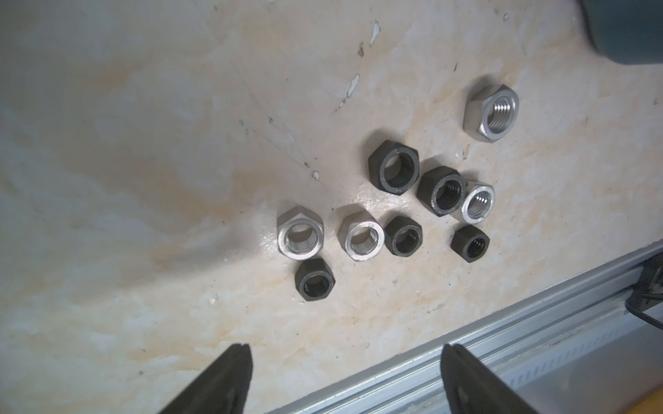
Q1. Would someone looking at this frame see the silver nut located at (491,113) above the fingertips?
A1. yes

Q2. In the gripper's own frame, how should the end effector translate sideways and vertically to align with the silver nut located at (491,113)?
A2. 8.4 cm to the right, 7.9 cm up

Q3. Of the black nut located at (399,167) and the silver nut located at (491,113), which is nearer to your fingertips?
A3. the black nut

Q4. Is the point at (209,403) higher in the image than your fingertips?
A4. no

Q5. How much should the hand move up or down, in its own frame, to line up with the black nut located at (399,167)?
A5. 5.5 cm up

